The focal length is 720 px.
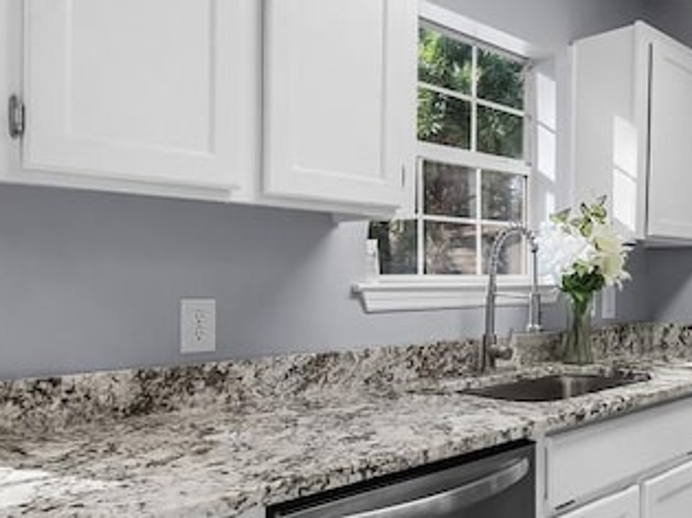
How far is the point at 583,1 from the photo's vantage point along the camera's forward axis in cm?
281

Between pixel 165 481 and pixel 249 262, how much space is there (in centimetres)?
80

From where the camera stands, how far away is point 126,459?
4.11 feet

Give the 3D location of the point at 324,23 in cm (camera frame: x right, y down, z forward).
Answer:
(-4, -50, 158)

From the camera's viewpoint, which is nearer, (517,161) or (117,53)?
(117,53)

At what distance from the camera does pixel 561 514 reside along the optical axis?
1.56 meters

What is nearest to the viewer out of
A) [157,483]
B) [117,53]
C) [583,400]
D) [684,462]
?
[157,483]

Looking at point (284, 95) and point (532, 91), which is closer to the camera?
point (284, 95)

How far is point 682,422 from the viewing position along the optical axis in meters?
1.92

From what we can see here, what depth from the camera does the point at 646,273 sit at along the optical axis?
307 centimetres

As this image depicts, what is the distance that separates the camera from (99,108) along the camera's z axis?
1312 millimetres

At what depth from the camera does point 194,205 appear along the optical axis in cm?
174

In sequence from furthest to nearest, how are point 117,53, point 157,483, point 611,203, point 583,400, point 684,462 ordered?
point 611,203, point 684,462, point 583,400, point 117,53, point 157,483

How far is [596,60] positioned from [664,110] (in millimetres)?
324

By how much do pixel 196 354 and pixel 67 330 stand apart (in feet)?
0.91

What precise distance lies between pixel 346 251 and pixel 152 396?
0.64 meters

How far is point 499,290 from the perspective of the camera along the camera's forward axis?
2.42 metres

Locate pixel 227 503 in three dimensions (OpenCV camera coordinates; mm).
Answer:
(-156, 335, 1018)

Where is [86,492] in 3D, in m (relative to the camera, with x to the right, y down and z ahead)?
(-0.35, 0.32, 1.06)

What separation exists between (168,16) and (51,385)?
747 millimetres

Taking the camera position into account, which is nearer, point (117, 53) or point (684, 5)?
point (117, 53)

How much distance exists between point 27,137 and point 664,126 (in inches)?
86.4

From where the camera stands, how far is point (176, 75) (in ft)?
4.56
